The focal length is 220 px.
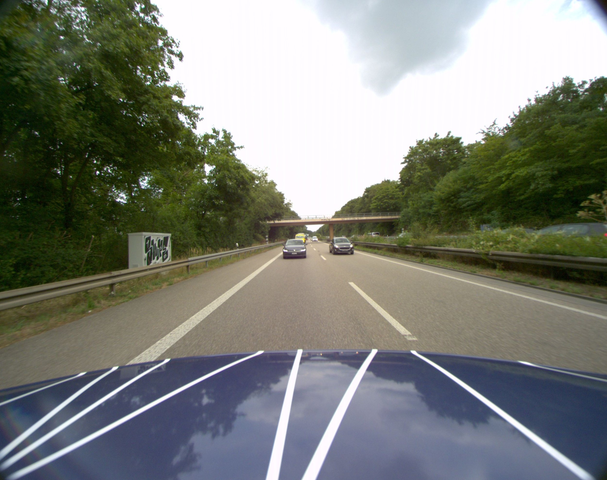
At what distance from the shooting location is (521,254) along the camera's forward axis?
680cm

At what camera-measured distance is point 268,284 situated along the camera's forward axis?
8038 millimetres

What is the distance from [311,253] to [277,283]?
12.5m

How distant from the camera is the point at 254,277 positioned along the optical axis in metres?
9.46

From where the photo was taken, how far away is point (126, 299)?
6.22 metres

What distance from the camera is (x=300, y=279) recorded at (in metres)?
8.87

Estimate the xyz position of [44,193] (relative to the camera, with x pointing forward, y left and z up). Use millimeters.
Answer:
(7314, 8754, 1581)

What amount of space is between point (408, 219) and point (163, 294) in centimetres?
5283

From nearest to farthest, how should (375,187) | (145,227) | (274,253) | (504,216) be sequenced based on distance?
(145,227) < (274,253) < (504,216) < (375,187)

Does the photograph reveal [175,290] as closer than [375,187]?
Yes

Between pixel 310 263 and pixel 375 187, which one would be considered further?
pixel 375 187

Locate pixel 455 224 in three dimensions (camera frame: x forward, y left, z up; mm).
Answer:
(35277, -24053, 2512)

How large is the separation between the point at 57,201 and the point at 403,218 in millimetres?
55622

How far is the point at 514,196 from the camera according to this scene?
27062 millimetres

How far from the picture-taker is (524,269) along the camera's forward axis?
7.71 meters

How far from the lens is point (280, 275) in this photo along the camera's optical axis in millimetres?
9743

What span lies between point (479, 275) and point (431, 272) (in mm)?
1605

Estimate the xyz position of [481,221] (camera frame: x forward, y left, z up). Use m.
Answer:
(30.32, -24.05, 2.52)

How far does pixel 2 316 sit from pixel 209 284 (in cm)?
495

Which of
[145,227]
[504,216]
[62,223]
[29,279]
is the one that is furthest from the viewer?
[504,216]

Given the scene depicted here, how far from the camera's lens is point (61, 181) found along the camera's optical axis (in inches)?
295

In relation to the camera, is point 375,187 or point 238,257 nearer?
point 238,257

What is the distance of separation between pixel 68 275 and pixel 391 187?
6855 cm
